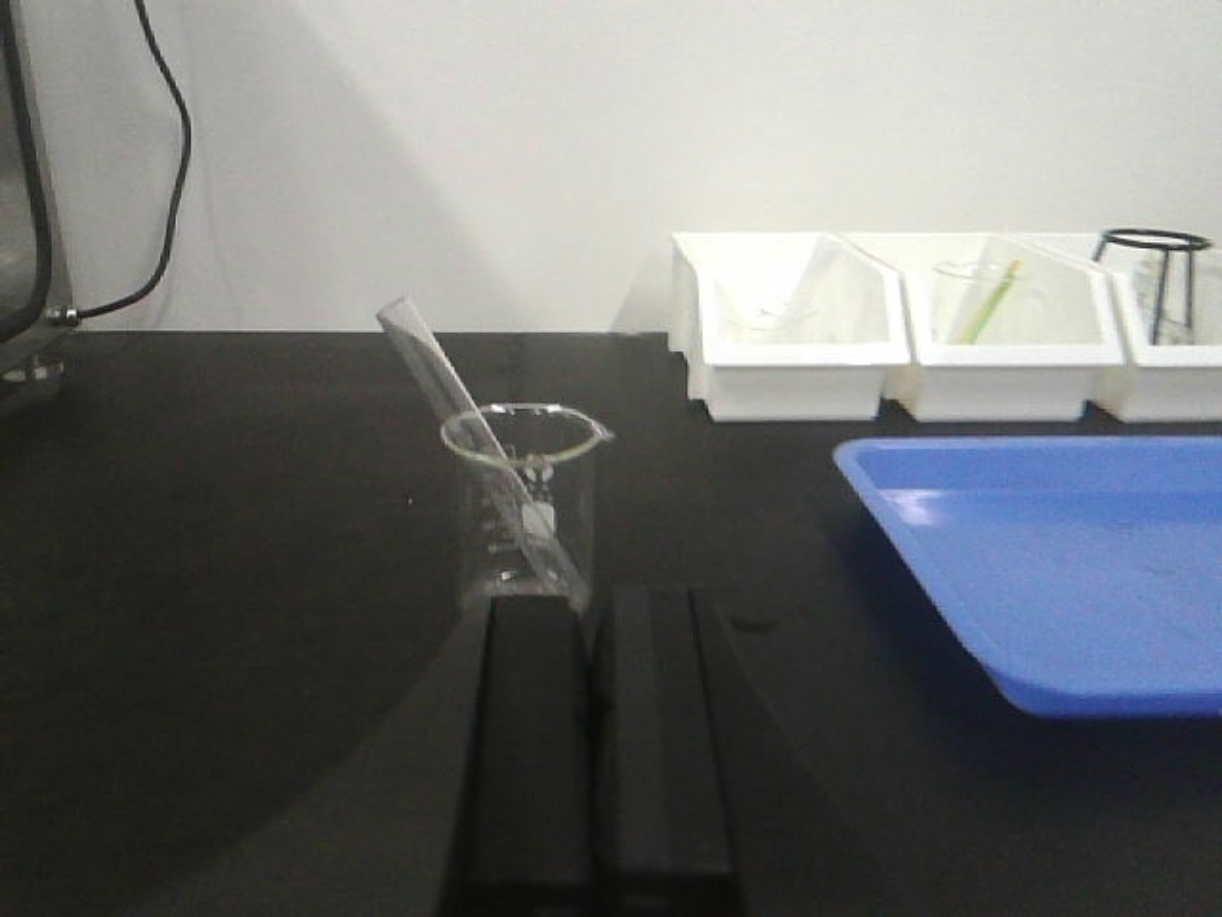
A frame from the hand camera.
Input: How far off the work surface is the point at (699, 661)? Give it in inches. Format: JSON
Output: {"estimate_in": 8.2}
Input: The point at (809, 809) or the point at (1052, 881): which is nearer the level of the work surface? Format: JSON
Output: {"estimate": "point at (1052, 881)"}
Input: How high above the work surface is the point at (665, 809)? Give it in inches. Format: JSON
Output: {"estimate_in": 8.2}
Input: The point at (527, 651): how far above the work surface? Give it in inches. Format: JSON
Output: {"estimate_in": 8.1}
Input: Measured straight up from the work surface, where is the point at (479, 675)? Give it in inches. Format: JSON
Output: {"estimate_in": 8.2}
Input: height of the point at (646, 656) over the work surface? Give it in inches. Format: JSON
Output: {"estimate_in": 8.2}
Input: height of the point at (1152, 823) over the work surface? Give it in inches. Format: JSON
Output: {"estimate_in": 0.0}
